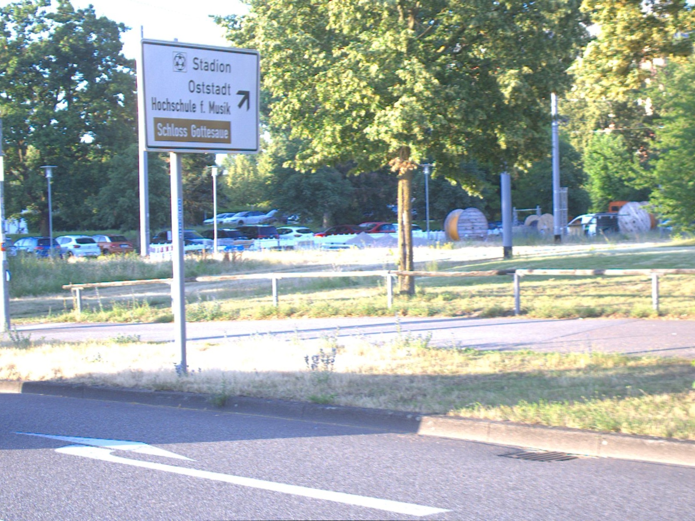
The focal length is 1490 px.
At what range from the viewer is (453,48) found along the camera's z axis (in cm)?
2785

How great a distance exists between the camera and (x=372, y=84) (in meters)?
24.0

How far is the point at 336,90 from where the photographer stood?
26.0 meters

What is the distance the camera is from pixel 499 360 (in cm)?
1611

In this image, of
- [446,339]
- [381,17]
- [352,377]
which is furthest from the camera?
[381,17]

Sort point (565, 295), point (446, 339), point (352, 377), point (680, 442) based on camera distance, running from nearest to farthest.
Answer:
1. point (680, 442)
2. point (352, 377)
3. point (446, 339)
4. point (565, 295)

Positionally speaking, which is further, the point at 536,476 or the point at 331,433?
the point at 331,433

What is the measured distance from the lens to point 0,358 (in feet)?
56.3

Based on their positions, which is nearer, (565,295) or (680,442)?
(680,442)

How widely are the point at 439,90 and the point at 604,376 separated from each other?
400 inches

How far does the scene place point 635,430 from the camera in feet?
34.0

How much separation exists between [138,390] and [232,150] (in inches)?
114

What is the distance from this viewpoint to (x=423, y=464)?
9.87 meters

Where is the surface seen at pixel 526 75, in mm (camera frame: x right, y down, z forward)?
(2879, -2956, 23957)

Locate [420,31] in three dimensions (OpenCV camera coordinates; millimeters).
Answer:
(1148, -3584, 23388)

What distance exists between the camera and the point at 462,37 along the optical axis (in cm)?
2549

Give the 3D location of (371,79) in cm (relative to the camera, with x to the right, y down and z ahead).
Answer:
(38, -289, 2394)

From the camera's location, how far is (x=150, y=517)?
26.6 ft

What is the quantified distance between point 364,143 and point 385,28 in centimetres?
217

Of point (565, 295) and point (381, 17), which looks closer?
point (381, 17)

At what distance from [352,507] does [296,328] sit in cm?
1354

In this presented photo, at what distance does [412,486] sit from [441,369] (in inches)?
258

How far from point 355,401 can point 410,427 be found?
103 centimetres
